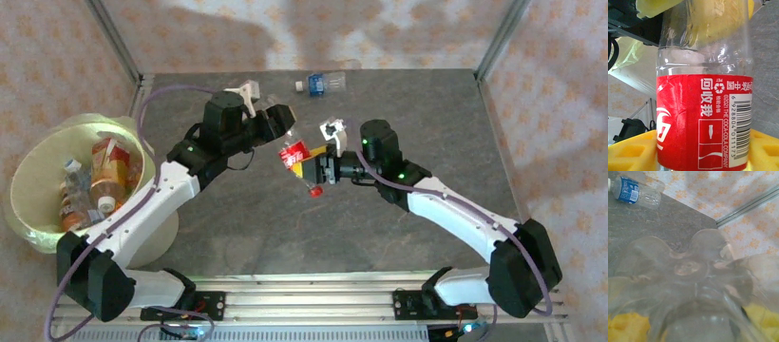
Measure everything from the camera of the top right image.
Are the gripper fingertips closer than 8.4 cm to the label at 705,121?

Yes.

